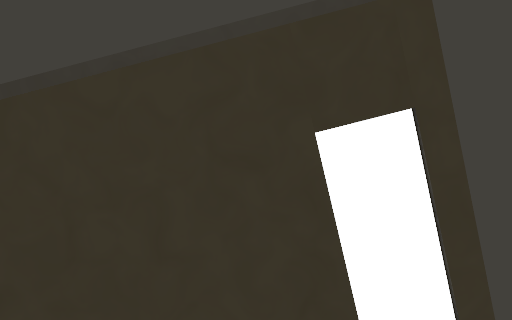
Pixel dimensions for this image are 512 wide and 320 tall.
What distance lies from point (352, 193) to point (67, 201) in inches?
79.61

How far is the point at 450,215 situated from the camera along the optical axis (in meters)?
1.469

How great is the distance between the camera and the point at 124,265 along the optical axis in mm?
1506

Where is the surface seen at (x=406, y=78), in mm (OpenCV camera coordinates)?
(1017, -551, 1418)

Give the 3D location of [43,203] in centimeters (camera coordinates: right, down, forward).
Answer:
(-150.3, 30.8, 148.4)

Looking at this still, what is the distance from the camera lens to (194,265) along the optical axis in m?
1.503

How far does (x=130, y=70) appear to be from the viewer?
142.8 cm

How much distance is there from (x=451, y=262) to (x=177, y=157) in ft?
6.796

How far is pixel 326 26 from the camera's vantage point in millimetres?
1402

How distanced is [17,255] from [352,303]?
2.433m

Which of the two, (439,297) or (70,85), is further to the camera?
(439,297)

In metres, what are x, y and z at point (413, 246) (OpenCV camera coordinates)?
(1.140, 0.626, 1.518)

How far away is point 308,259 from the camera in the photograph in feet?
4.902

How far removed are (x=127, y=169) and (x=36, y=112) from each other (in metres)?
0.732

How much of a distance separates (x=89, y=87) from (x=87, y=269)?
1.288m

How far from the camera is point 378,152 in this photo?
1481 millimetres

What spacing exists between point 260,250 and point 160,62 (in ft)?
4.834

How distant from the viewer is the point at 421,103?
142.7cm

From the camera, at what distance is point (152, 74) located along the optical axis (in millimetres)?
1428
